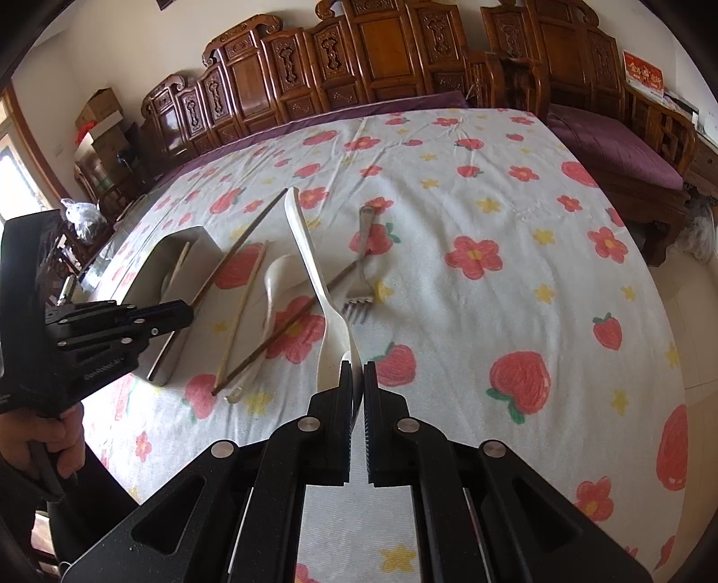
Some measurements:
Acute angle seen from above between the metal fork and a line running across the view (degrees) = 83
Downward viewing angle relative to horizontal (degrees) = 50
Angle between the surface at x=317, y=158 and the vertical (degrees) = 90
